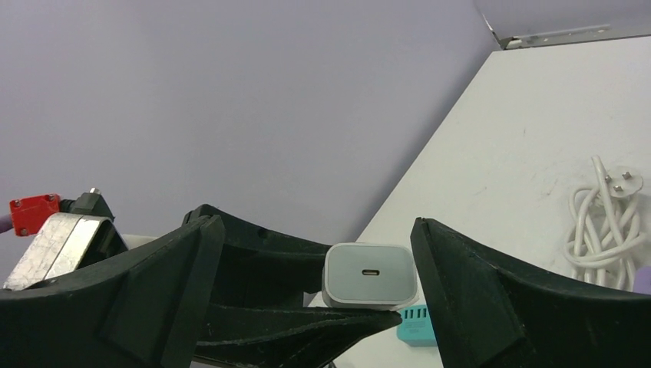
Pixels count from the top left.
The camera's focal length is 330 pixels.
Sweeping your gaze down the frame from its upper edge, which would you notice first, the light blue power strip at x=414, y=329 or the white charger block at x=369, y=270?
The white charger block
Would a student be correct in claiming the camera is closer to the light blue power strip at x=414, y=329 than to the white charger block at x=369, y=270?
No
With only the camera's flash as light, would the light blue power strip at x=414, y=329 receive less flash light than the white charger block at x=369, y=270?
Yes
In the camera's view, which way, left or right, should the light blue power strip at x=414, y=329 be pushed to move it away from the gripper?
Right
